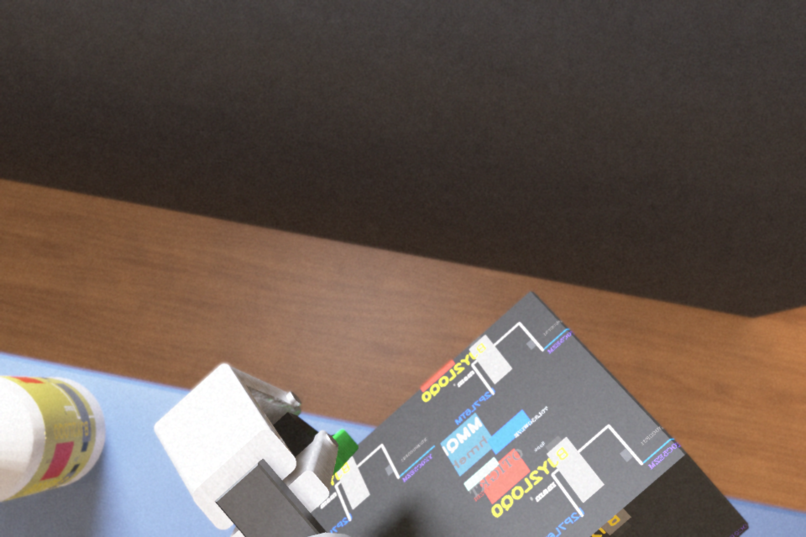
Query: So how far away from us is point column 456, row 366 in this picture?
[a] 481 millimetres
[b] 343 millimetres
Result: [b] 343 millimetres
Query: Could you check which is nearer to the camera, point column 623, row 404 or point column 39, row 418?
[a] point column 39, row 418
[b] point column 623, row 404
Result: [b] point column 623, row 404
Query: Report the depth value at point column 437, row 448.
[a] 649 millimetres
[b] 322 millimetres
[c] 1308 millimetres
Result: [b] 322 millimetres
